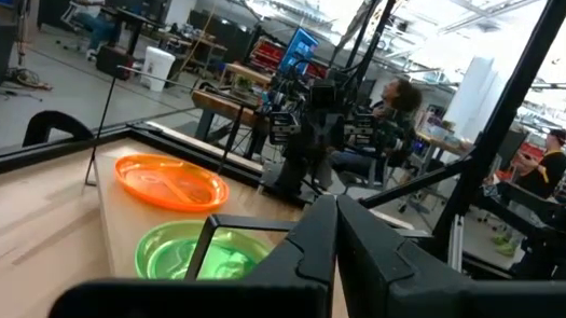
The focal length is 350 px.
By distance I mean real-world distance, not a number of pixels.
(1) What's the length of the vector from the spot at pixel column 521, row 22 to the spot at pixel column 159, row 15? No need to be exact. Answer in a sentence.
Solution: The distance of the spot at pixel column 521, row 22 from the spot at pixel column 159, row 15 is about 4.7 m.
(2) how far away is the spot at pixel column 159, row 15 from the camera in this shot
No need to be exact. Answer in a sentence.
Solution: The depth at the spot at pixel column 159, row 15 is 4.9 m.
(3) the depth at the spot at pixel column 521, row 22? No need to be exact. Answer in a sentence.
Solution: As far as I can tell, the spot at pixel column 521, row 22 is 3.9 m from the camera.
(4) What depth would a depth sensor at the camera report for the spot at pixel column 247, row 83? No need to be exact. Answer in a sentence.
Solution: The spot at pixel column 247, row 83 has a depth from the camera of 2.0 m.
